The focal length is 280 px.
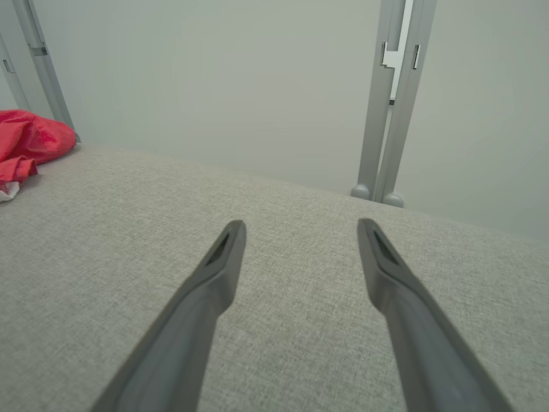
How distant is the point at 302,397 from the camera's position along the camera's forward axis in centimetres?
11.8

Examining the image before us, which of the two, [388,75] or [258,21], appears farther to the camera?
[258,21]

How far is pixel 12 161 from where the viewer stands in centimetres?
29.8

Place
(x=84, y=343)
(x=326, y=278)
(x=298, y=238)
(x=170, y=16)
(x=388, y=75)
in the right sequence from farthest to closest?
(x=170, y=16) → (x=388, y=75) → (x=298, y=238) → (x=326, y=278) → (x=84, y=343)

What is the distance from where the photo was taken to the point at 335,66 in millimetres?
508

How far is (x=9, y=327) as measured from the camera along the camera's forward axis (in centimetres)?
15.4

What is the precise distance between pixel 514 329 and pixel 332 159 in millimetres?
481

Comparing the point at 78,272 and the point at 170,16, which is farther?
the point at 170,16

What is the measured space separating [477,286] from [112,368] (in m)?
0.210

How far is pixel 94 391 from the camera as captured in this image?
12.4 centimetres

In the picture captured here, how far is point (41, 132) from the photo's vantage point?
387 millimetres

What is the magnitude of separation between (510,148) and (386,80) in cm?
22.9

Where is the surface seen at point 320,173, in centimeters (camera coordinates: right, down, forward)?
(10.3, -7.1, 62.2)

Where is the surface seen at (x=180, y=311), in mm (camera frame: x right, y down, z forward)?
(-24, 27, 73)

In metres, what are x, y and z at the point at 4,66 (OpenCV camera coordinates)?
(-0.774, -0.400, 0.811)

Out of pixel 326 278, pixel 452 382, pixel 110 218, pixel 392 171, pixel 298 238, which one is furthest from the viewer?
pixel 392 171

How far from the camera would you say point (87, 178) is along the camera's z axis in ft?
1.061

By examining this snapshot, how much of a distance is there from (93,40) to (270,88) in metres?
0.548

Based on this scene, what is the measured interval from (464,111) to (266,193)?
0.372 metres

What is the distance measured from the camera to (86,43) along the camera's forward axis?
78.5cm

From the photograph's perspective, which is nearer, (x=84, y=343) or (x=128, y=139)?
(x=84, y=343)

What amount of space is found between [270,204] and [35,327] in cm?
18.2

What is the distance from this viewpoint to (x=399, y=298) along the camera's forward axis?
2.87 inches
